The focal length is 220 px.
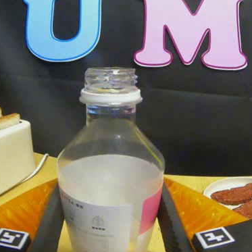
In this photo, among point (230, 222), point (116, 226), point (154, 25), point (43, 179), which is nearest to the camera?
point (230, 222)

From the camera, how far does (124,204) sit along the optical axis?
107mm

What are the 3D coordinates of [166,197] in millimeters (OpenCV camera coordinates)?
(24, 50, 127)

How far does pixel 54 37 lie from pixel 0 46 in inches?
9.96

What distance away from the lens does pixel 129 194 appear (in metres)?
0.107

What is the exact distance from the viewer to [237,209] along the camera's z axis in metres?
0.392

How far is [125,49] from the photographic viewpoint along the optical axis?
625mm

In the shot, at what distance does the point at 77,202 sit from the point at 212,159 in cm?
64.3

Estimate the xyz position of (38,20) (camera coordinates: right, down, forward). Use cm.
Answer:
(-31.2, -41.5, 65.1)

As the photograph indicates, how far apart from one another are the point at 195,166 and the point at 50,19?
29.44 inches

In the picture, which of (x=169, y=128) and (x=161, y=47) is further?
(x=169, y=128)

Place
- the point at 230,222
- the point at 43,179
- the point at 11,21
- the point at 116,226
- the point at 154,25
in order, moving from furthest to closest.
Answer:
the point at 11,21
the point at 154,25
the point at 43,179
the point at 116,226
the point at 230,222

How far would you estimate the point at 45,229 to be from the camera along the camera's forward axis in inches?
3.55

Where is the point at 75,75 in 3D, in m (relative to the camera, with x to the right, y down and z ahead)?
(-0.161, -0.184, 0.681)

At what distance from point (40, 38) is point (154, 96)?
45.2cm

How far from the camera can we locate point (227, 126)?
631mm

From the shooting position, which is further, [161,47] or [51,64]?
[51,64]

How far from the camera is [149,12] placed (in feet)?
1.891

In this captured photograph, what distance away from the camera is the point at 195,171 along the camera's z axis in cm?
69.4

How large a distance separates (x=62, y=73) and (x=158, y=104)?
13.12 inches

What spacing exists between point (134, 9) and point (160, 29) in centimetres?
11.0

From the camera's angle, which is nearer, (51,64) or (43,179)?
(43,179)

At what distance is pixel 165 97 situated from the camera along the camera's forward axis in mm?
643
